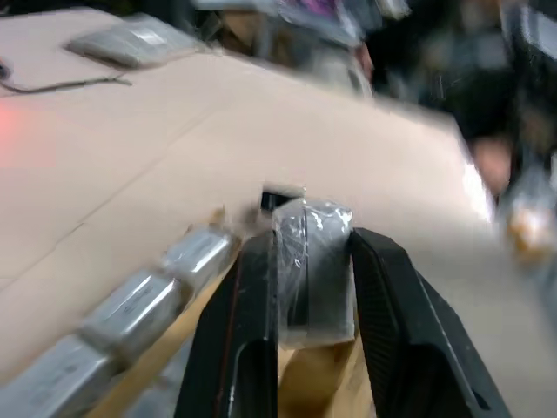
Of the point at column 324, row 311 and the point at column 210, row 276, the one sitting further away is the point at column 210, row 276.
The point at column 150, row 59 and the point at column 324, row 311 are 22.1 inches apart.
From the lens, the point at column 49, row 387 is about 5.2 inches away.
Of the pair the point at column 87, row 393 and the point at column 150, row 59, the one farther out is the point at column 150, row 59.
